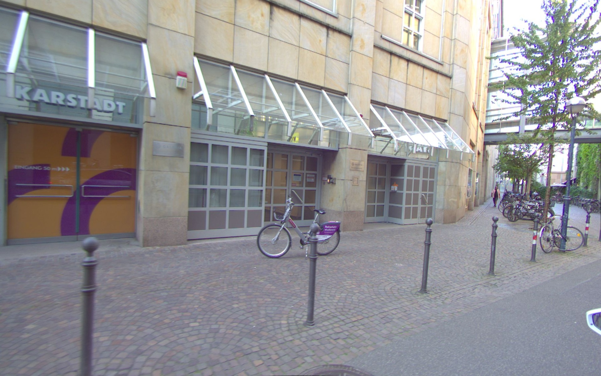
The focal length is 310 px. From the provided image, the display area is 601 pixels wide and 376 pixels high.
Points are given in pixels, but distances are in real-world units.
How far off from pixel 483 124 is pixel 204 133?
24.7 m

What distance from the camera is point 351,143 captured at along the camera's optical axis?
9.09 metres

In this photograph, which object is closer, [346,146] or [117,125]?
[117,125]

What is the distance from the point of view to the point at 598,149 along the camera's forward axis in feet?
109

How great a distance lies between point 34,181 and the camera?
5.90 meters

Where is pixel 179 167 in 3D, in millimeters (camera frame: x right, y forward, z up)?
(-2561, 6378, 457)

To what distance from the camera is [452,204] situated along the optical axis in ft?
41.2

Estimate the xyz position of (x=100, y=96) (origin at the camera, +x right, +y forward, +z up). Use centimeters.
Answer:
(-318, 484, 141)

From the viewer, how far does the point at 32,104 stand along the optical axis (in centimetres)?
525

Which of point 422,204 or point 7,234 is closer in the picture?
point 7,234

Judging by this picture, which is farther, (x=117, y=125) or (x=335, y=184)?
(x=335, y=184)

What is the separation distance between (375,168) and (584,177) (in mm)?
41042

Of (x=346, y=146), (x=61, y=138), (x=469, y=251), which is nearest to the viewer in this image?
(x=61, y=138)

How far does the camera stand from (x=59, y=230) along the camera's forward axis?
6.15 m

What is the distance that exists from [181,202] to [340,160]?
4.60 meters

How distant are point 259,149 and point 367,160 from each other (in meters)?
4.73

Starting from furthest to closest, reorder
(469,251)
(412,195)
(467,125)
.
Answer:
(467,125)
(412,195)
(469,251)

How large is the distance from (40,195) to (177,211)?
2527 millimetres

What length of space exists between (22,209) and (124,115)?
2492 millimetres

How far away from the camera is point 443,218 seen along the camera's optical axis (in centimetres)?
1223

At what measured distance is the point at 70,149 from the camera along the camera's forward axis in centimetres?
616

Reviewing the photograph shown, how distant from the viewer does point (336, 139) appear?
919 centimetres

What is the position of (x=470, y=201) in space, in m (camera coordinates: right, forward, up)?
(10.52, 19.39, -0.64)
